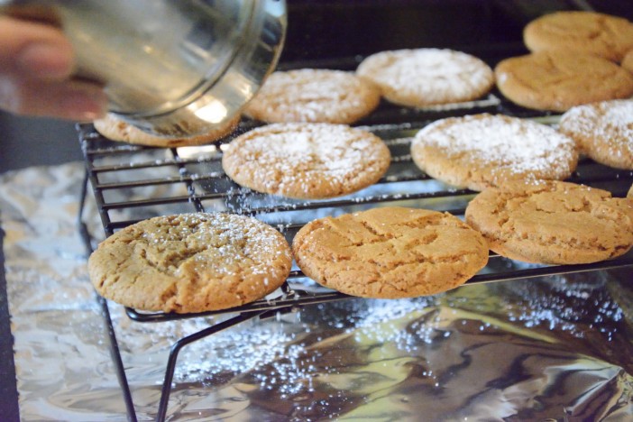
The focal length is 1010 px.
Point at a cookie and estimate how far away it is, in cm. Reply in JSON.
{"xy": [191, 263], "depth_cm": 36.7}
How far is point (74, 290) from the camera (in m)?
0.442
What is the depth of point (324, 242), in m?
0.383
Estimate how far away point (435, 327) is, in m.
0.424
